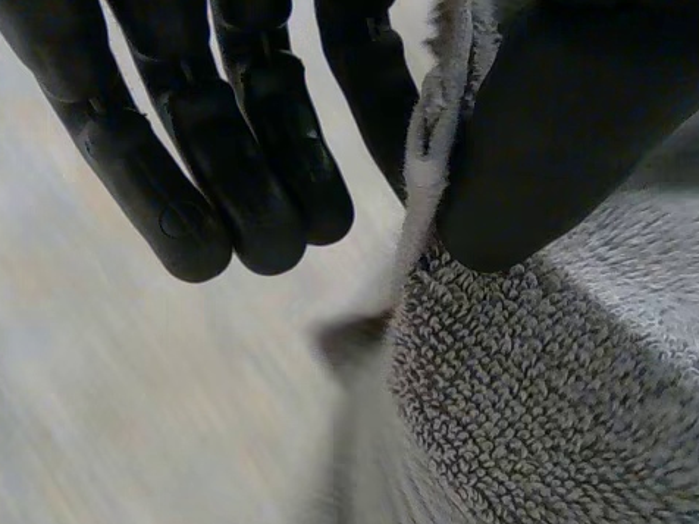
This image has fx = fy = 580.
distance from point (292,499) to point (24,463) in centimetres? From point (292,499) to point (24,463) it is 23.9 cm.
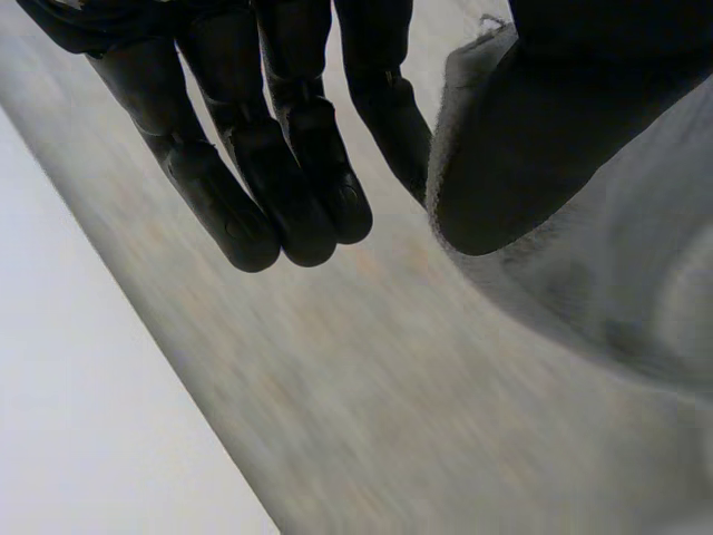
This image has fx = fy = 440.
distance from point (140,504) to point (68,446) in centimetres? From point (140,504) to point (68,446) it is 7.8 cm.
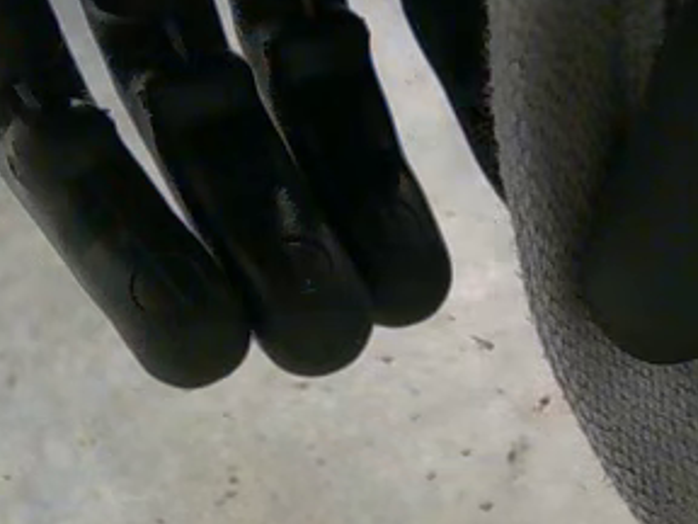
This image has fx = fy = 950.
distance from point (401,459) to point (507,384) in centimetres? From point (401,459) to point (507,384) it is 8.0 cm.
